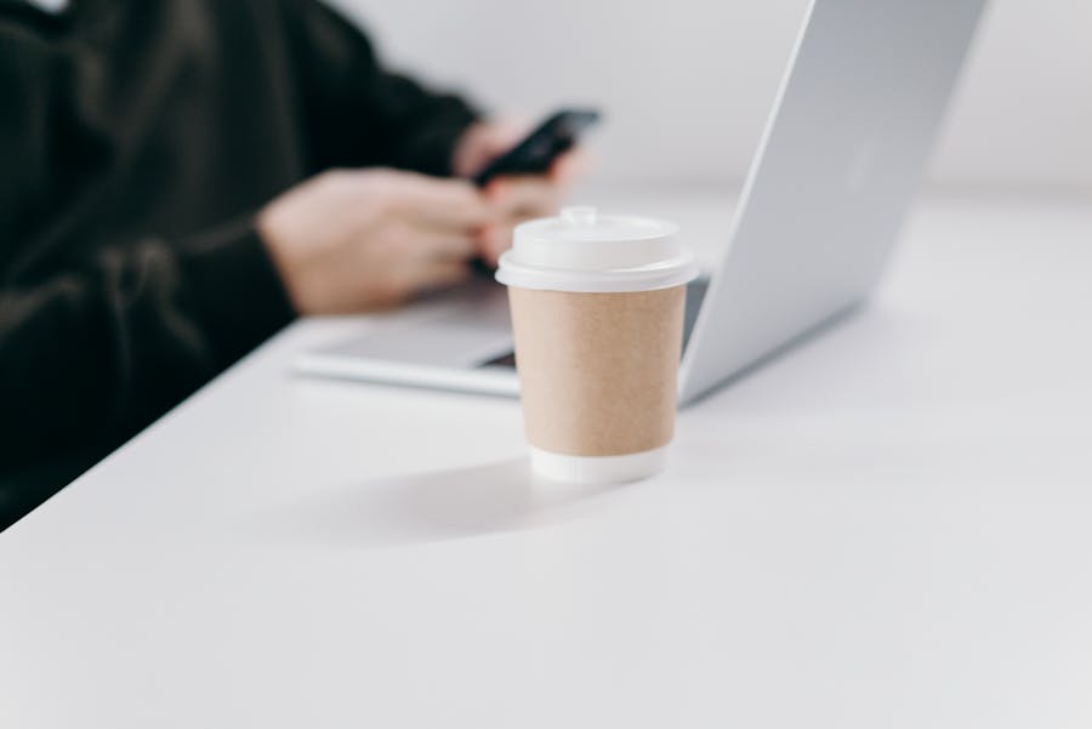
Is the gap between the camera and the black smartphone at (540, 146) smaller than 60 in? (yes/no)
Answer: yes
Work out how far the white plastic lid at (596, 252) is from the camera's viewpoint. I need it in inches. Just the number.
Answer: 26.4
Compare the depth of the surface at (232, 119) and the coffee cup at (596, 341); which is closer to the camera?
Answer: coffee cup at (596, 341)
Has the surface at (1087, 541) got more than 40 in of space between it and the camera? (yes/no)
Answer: no
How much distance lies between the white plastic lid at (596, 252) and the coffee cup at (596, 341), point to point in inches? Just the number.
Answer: 1.5
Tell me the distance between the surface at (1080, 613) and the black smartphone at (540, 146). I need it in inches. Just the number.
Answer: 21.1
